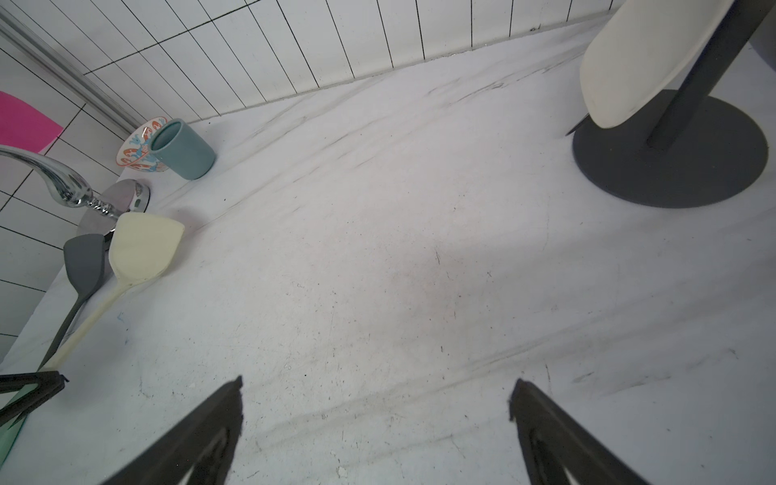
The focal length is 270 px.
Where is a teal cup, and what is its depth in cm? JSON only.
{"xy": [179, 147], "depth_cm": 45.1}
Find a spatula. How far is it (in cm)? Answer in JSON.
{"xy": [146, 235], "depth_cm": 38.4}
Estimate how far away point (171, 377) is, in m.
0.327
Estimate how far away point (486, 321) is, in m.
0.247
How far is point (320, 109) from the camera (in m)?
0.478
